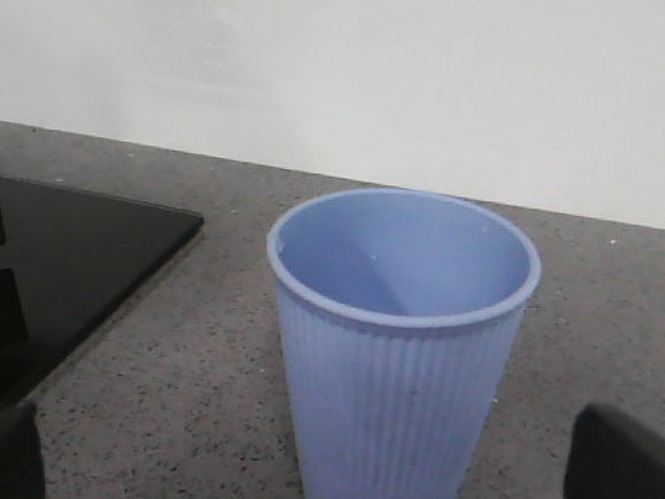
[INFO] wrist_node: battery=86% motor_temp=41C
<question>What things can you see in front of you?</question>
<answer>I can see a ribbed plastic cup, a flat black panel, a speckled countertop, a plain wall and the dark tips of my gripper.</answer>
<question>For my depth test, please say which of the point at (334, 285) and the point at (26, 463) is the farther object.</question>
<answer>the point at (334, 285)</answer>
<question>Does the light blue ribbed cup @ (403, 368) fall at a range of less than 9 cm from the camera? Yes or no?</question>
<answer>no</answer>
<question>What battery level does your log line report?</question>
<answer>The log line reports a battery level of 86%.</answer>
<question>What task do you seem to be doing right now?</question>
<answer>I seem to be reaching towards a cup on the counter, perhaps to pick it up.</answer>
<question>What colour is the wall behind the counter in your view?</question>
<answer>White or off-white.</answer>
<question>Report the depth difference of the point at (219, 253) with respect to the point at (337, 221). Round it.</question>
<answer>18 cm</answer>
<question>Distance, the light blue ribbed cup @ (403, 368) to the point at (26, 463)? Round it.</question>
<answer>11 cm</answer>
